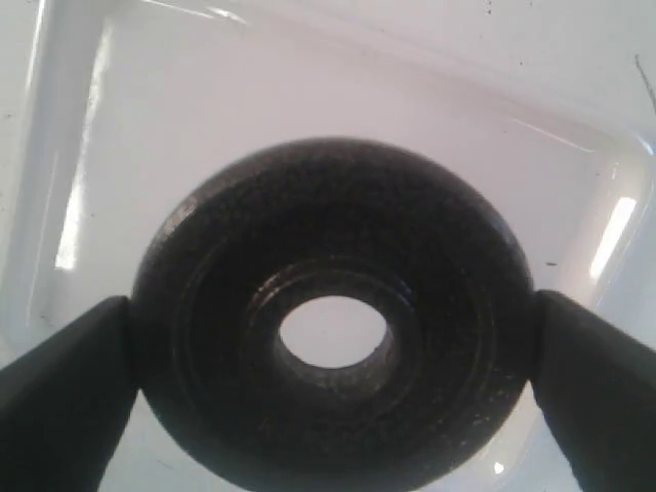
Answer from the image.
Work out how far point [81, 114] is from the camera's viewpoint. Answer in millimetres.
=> 252
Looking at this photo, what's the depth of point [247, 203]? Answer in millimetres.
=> 94
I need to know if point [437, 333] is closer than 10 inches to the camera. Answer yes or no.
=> Yes
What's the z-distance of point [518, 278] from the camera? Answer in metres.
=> 0.100
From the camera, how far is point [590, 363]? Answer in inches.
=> 3.4
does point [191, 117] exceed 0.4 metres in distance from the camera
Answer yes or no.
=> No
